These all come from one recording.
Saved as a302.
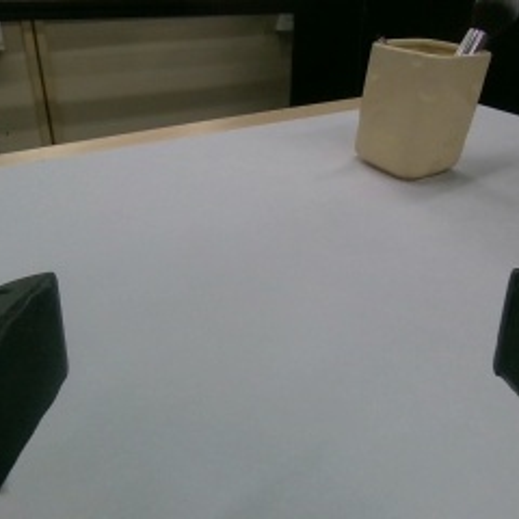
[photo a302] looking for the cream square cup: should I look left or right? right
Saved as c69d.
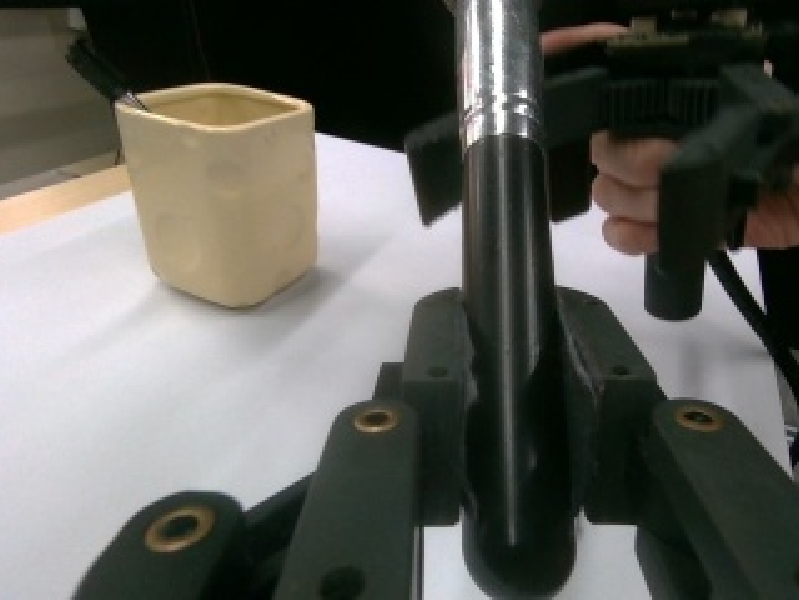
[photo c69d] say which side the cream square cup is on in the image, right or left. left
